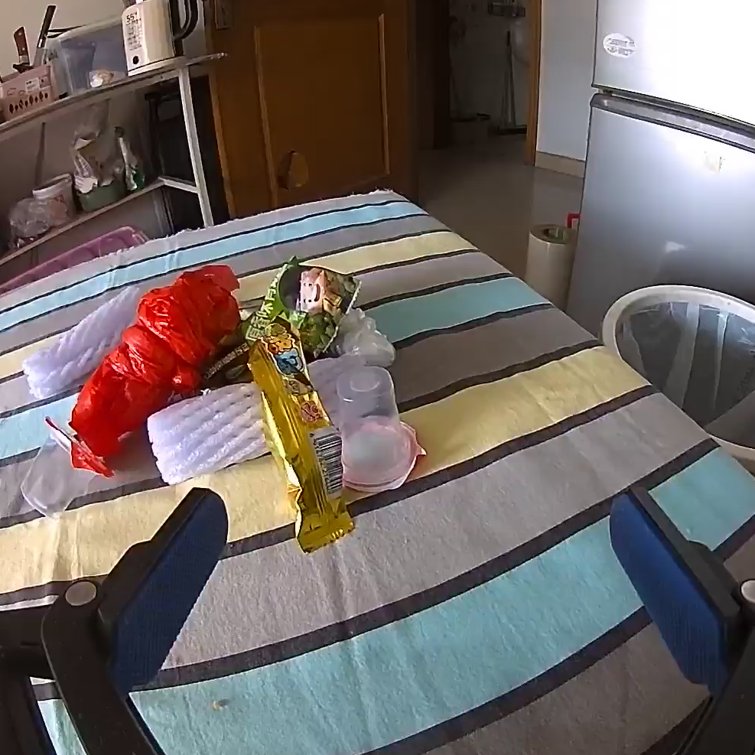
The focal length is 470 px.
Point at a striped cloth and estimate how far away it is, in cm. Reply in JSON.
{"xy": [470, 655], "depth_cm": 14.3}
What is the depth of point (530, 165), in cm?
258.1
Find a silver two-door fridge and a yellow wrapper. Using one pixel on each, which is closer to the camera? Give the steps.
Silver two-door fridge: pixel (695, 157), depth ≈ 61.2 cm
Yellow wrapper: pixel (304, 440), depth ≈ 18.5 cm
Depths: 18.5 < 61.2
Closer to the camera: yellow wrapper
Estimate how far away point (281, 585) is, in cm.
16.5
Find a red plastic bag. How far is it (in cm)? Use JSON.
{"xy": [181, 323], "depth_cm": 22.2}
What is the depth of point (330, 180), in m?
1.456
